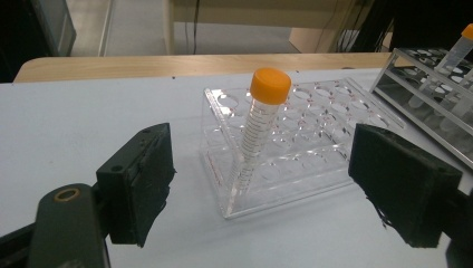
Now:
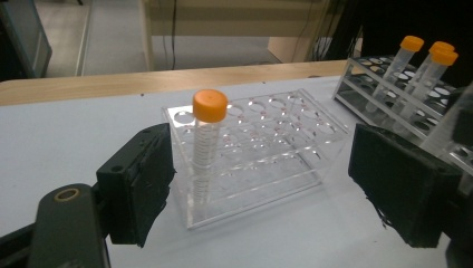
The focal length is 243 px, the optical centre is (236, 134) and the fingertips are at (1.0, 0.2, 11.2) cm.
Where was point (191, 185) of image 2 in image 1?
[237, 173]
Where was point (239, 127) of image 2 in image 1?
[286, 114]
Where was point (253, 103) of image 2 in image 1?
[297, 90]
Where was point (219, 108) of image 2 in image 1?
[282, 89]
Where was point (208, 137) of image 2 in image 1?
[264, 122]
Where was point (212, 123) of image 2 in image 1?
[272, 105]
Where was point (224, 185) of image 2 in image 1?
[267, 176]
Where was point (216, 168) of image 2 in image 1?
[264, 156]
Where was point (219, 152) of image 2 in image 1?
[269, 139]
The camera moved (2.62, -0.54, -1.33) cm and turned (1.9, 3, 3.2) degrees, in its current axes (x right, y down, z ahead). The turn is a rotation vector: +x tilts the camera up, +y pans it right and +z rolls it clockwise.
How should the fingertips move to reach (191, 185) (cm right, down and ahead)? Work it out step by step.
Match in image 1: (237, 173)
Lens distortion: small
Corrected for the turn = (237, 173) rotated by (-1.9, -3, -3.2) degrees = (227, 182)
Disparity in x = 227 - 191 = 36 px
Pixels from centre = 227 - 236 = -9 px
Depth = (focal length · move right - pixels from centre · move ahead) / disparity = (243 · 2.62 - (-9) · (-1.33)) / 36 = (636.66 - 11.97) / 36 = 624.69 / 36 = 17.4 cm
Right of the camera = (x - centre x) · depth / focal length = (191 - 236) · 17.4 / 243 = -3.2 cm
Down from the camera = (y - centre y) · depth / focal length = (185 - 134) · 17.4 / 243 = 3.7 cm
Offset = (right, down, depth) - fingertips = (-3.2, 3.7, 17.4) - (1.0, 0.2, 11.2) = (-4.2, 3.5, 6.2) cm
Would closing now pinch that exact spot? no
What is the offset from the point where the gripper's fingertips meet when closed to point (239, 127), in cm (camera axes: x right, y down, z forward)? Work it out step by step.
Match in image 1: (286, 114)
Lens distortion: small
Corrected for the turn = (286, 114) rotated by (-1.9, -3, -3.2) degrees = (272, 120)
Disparity in x = 272 - 239 = 33 px
Pixels from centre = 272 - 236 = 36 px
Depth = (focal length · move right - pixels from centre · move ahead) / disparity = (243 · 2.62 - 36 · (-1.33)) / 33 = (636.66 - (-47.88)) / 33 = 684.54 / 33 = 20.7 cm
Right of the camera = (x - centre x) · depth / focal length = (239 - 236) · 20.7 / 243 = 0.3 cm
Down from the camera = (y - centre y) · depth / focal length = (127 - 134) · 20.7 / 243 = -0.6 cm
Offset = (right, down, depth) - fingertips = (0.3, -0.6, 20.7) - (1.0, 0.2, 11.2) = (-0.7, -0.8, 9.5) cm
Would closing now pinch that exact spot? no
